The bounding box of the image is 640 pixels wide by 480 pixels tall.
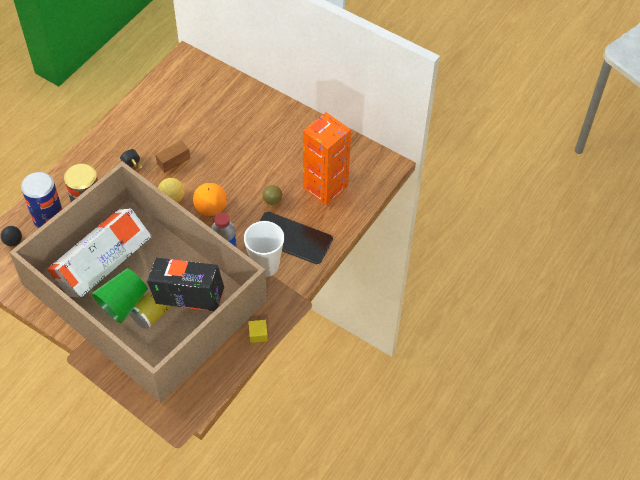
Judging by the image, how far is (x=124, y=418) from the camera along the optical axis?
9.981ft

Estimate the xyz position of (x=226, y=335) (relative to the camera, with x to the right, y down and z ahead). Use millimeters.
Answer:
(-184, 188, 2148)

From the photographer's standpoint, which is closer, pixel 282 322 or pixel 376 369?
pixel 282 322

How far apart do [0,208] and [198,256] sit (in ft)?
4.579

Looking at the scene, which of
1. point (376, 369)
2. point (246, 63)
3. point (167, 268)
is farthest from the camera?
point (376, 369)

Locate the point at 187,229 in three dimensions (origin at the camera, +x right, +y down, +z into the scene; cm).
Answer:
(-27.0, -2.1, 222.9)

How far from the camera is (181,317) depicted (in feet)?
7.170

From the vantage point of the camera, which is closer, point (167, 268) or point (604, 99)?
point (167, 268)

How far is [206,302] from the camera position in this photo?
6.872 feet

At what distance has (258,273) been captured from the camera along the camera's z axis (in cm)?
210.8

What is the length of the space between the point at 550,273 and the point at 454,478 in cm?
73.9

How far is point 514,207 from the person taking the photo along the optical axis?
11.370 feet

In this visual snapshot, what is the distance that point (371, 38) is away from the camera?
7.230ft

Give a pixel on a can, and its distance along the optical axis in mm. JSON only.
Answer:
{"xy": [41, 197], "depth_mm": 2206}

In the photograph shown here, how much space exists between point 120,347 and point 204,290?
18.7cm

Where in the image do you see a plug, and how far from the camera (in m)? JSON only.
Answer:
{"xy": [131, 158], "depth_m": 2.374}

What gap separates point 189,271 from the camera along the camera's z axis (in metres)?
2.083

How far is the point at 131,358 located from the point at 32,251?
0.334 metres

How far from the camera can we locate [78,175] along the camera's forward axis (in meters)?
2.231
